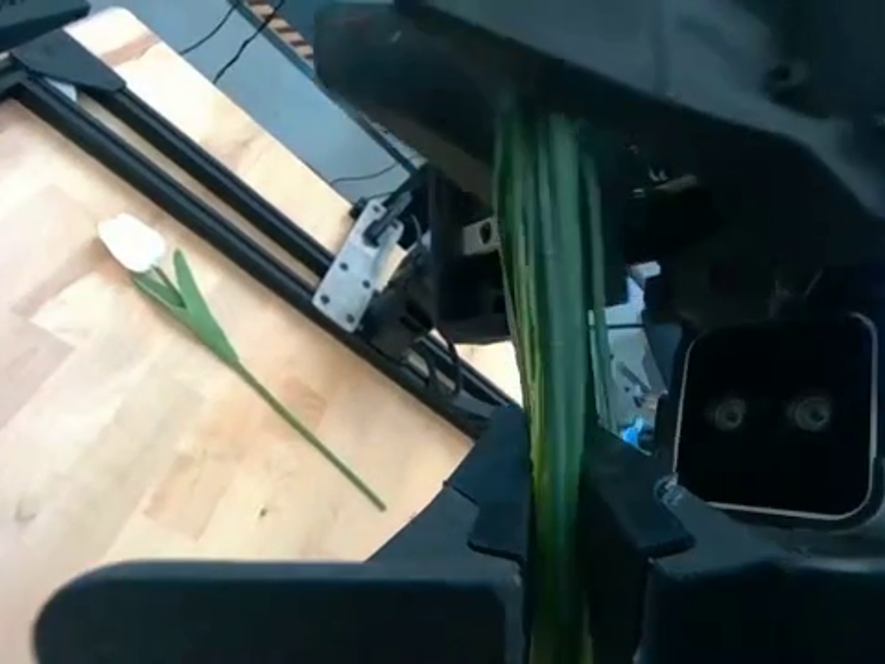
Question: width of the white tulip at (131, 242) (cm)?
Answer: Approx. 5.1 centimetres

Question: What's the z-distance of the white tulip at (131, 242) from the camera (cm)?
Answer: Approx. 48.3 centimetres

